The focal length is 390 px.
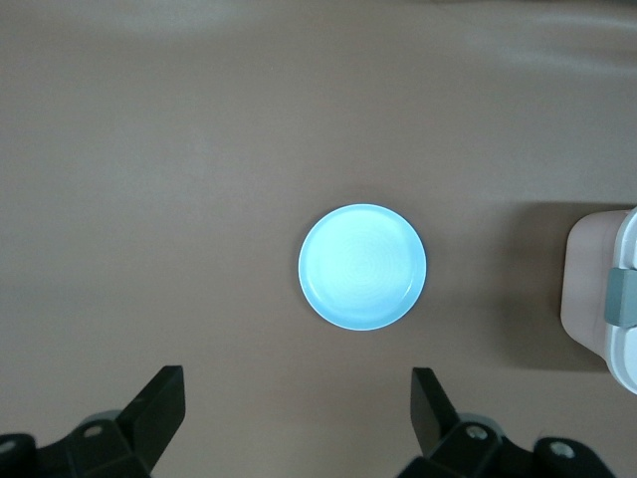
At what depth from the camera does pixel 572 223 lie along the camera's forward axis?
0.575 metres

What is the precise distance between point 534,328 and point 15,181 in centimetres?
81.6

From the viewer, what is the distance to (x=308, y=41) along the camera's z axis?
0.553m

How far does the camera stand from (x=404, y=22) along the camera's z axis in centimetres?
55.0

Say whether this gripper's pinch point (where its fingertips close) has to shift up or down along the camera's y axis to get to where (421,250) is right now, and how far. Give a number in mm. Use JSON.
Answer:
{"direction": "up", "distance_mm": 52}

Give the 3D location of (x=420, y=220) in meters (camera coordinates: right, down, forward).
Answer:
(0.147, -0.034, 0.575)

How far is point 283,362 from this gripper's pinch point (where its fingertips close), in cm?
45.0

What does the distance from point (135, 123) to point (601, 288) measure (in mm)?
668

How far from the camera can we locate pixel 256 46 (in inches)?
21.78

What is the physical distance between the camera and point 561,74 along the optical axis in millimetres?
556

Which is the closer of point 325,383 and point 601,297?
point 601,297

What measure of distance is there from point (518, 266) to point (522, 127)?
20.5 centimetres

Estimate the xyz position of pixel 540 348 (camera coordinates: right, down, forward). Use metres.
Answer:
(0.339, 0.162, 0.591)

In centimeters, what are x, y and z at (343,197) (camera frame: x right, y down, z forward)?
(3.3, -6.7, 57.2)

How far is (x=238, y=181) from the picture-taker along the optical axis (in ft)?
1.869

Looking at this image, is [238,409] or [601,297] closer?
[601,297]

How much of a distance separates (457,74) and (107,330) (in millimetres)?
649

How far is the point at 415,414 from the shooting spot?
14.3cm

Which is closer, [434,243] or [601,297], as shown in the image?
[601,297]

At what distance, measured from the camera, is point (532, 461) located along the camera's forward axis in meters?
0.100

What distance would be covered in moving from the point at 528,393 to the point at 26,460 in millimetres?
665

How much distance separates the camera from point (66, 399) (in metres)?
0.601

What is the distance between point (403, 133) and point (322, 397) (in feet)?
1.374

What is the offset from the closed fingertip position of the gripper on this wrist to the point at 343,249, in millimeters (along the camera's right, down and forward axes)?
(43, -53, 410)

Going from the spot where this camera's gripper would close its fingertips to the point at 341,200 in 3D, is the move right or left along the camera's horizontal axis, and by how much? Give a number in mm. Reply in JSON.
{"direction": "right", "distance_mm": 40}
